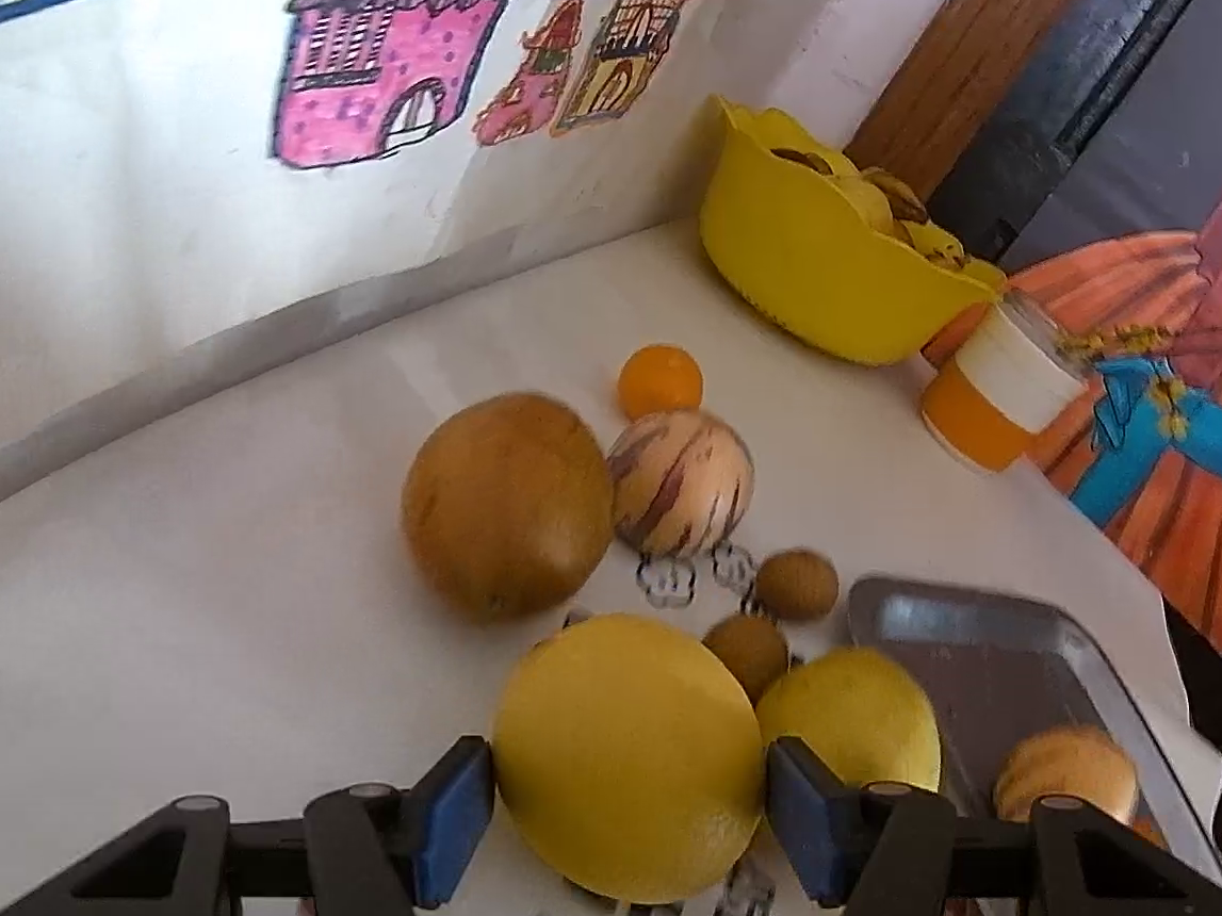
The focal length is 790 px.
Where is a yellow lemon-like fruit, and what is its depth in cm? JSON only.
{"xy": [631, 759], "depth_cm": 12.3}
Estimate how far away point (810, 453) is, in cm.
36.8
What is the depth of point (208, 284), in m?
0.16
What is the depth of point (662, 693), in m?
0.13
